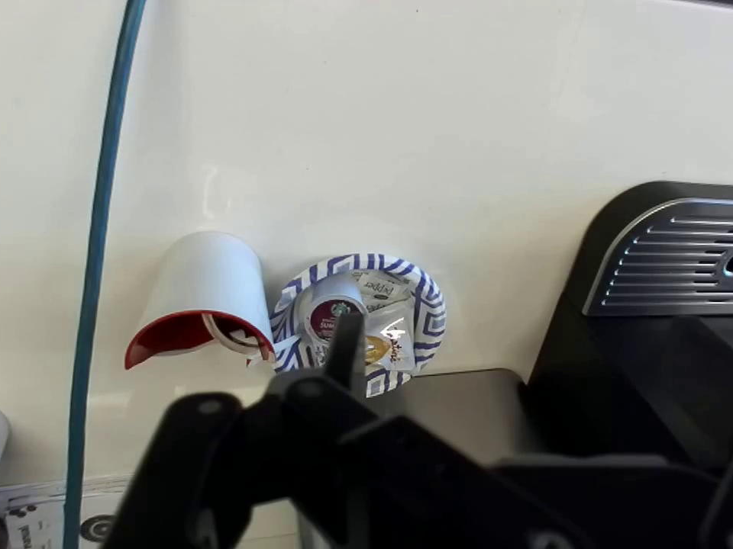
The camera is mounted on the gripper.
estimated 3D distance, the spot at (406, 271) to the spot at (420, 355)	8 cm.
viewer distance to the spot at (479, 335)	53 cm.
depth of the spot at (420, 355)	47 cm.
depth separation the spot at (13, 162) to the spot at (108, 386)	11 cm.
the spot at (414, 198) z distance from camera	44 cm.
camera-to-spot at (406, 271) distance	43 cm.
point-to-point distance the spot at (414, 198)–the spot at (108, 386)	30 cm.
